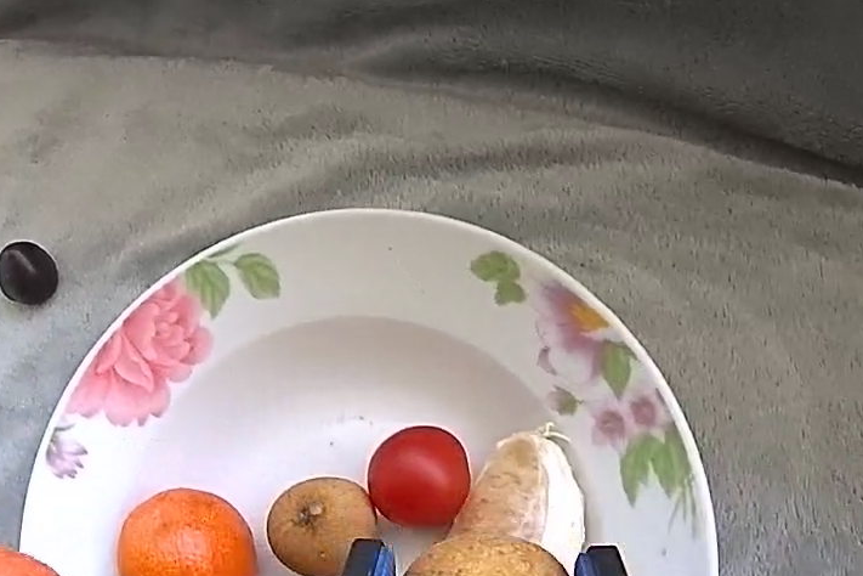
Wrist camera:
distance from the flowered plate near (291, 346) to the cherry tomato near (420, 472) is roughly two inches
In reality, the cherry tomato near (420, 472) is one inch wide.
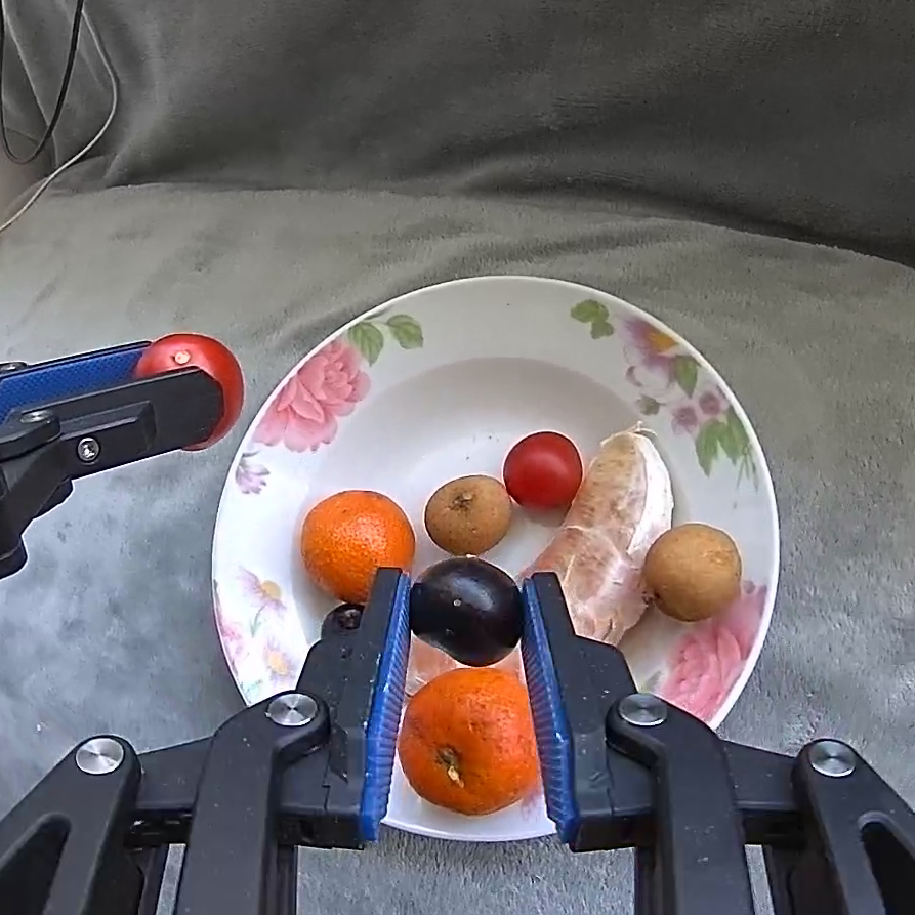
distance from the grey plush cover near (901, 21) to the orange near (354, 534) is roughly nine inches
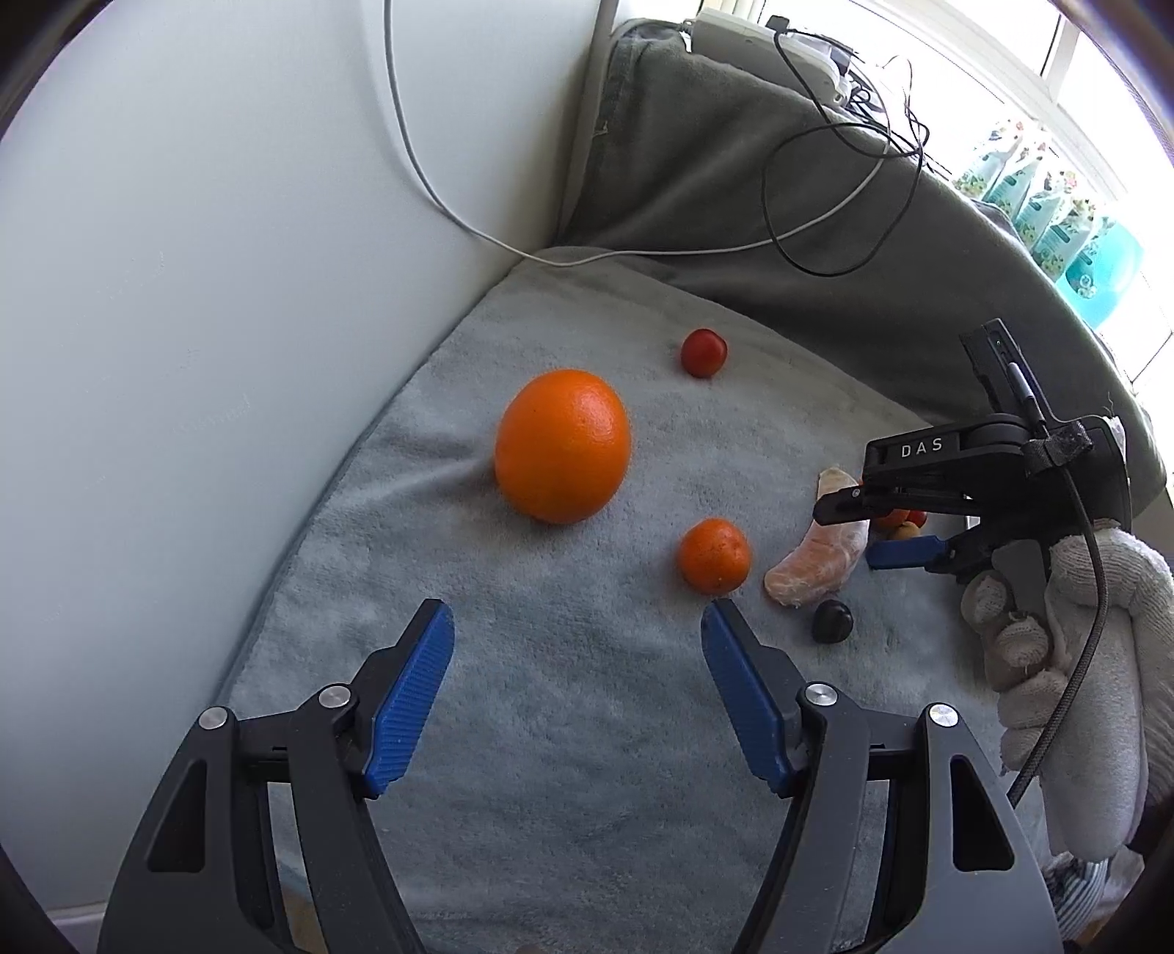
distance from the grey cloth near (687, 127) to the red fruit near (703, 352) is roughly seven inches
